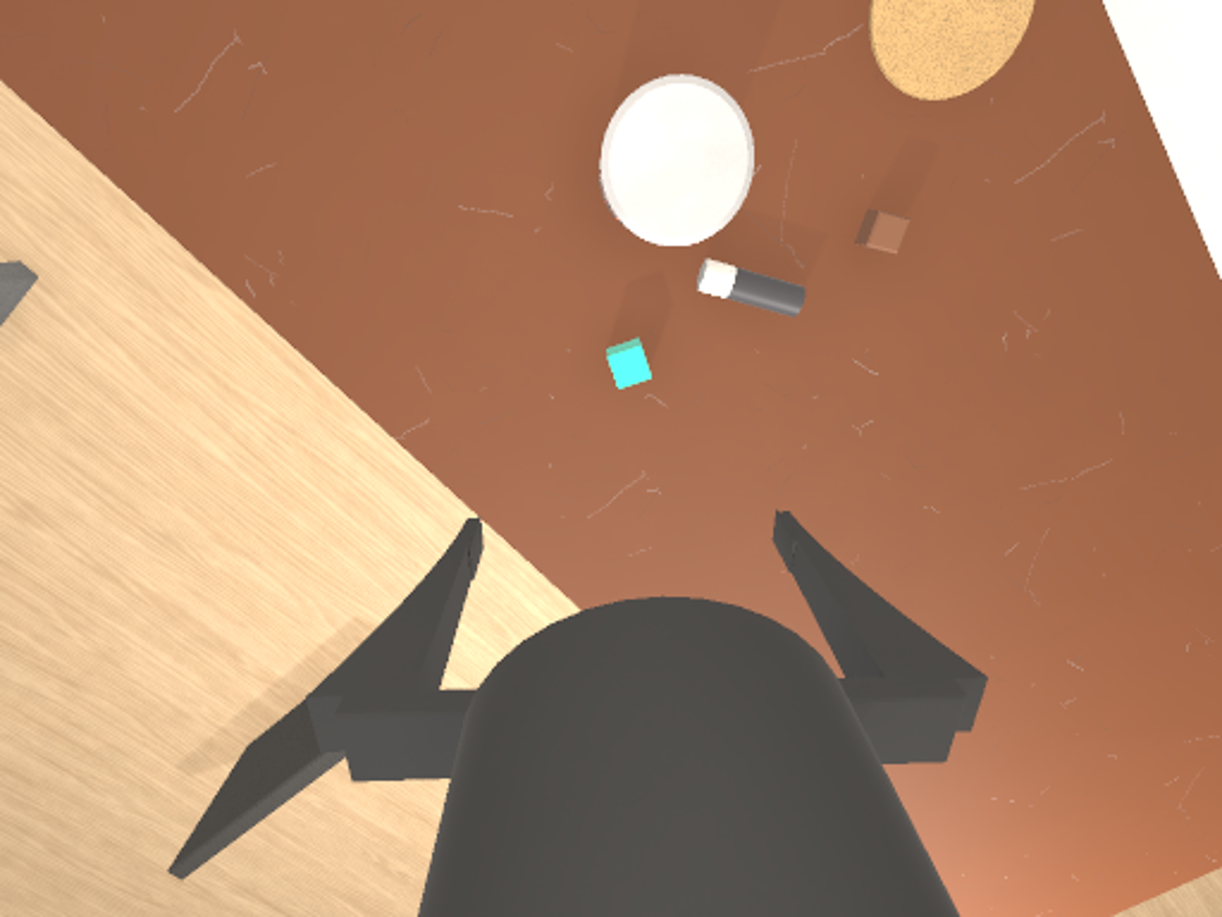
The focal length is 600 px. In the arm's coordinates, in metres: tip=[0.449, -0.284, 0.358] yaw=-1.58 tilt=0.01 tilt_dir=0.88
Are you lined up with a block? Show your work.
Block: pixel (628, 364)
Where the gripper would land: (609, 337)
Offset right in the image ≈ 0.013 m
Offset up in the image ≈ -0.013 m
Image right, in the arm's axes = (cos(yaw), sin(yaw)) = (cos(-1.58), sin(-1.58)) = (-0.009, -1.000)
Image up, in the arm's axes = (-sin(yaw), cos(yaw)) = (1.000, -0.009)
Move = offset right × image right + offset up × image up = 0.013 × (-0.009, -1.000) + (-0.013) × (1.000, -0.009) = (-0.013, -0.013) m
Goal = tip + move = (0.449, -0.284) + (-0.013, -0.013) = (0.436, -0.297) m
Length of the move = √((-0.013)² + (-0.013)²) = 0.018 m
Lined up (within 0.02 m)? 0.018 < 0.02, so yes
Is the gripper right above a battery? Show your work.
Battery: pixel (750, 287)
Where the gripper would land: (609, 337)
Offset right in the image ≈ 0.093 m
Offset up in the image ≈ 0.036 m
Image right, in the arm's axes = (cos(yaw), sin(yaw)) = (cos(-1.58), sin(-1.58)) = (-0.009, -1.000)
Image up, in the arm's axes = (-sin(yaw), cos(yaw)) = (1.000, -0.009)
Move = offset right × image right + offset up × image up = 0.093 × (-0.009, -1.000) + 0.036 × (1.000, -0.009) = (0.035, -0.093) m
Goal = tip + move = (0.449, -0.284) + (0.035, -0.093) = (0.484, -0.377) m
Length of the move = √(0.035² + (-0.093)²) = 0.099 m
Lined up (within 0.02 m)? 0.099 ≥ 0.02, so no
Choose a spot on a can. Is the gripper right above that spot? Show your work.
Can: pixel (676, 161)
Where the gripper would land: (609, 337)
Offset right in the image ≈ 0.031 m
Offset up in the image ≈ 0.106 m
Image right, in the arm's axes = (cos(yaw), sin(yaw)) = (cos(-1.58), sin(-1.58)) = (-0.009, -1.000)
Image up, in the arm's axes = (-sin(yaw), cos(yaw)) = (1.000, -0.009)
Move = offset right × image right + offset up × image up = 0.031 × (-0.009, -1.000) + 0.106 × (1.000, -0.009) = (0.106, -0.032) m
Goal = tip + move = (0.449, -0.284) + (0.106, -0.032) = (0.555, -0.316) m
Length of the move = √(0.106² + (-0.032)²) = 0.111 m
Lined up (within 0.02 m)? 0.111 ≥ 0.02, so no
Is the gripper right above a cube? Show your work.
Cube: pixel (881, 230)
Where the gripper would land: (609, 337)
Offset right in the image ≈ 0.173 m
Offset up in the image ≈ 0.071 m
Image right, in the arm's axes = (cos(yaw), sin(yaw)) = (cos(-1.58), sin(-1.58)) = (-0.009, -1.000)
Image up, in the arm's axes = (-sin(yaw), cos(yaw)) = (1.000, -0.009)
Move = offset right × image right + offset up × image up = 0.173 × (-0.009, -1.000) + 0.071 × (1.000, -0.009) = (0.069, -0.174) m
Goal = tip + move = (0.449, -0.284) + (0.069, -0.174) = (0.518, -0.458) m
Length of the move = √(0.069² + (-0.174)²) = 0.187 m
Lined up (within 0.02 m)? 0.187 ≥ 0.02, so no
